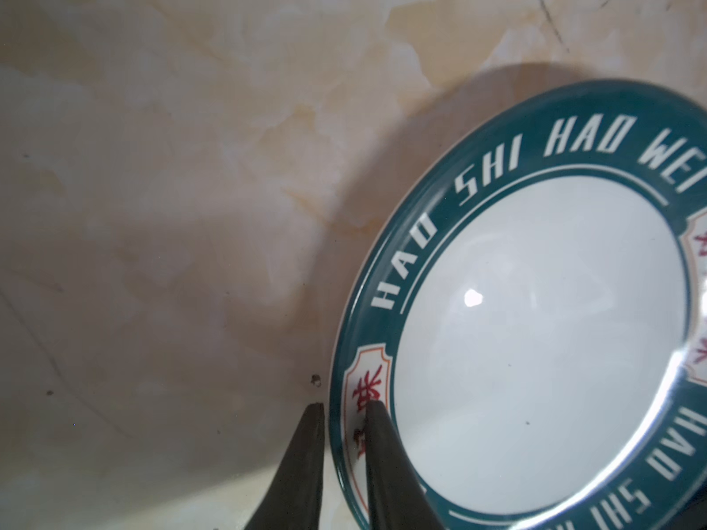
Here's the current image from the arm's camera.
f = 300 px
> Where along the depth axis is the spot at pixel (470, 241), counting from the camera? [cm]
10.2
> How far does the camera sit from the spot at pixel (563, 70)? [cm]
10.9
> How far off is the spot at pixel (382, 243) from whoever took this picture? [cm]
8.6
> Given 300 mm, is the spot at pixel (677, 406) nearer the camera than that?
Yes.
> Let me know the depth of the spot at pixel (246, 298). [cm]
9.2
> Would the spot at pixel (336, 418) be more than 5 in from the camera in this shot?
No.
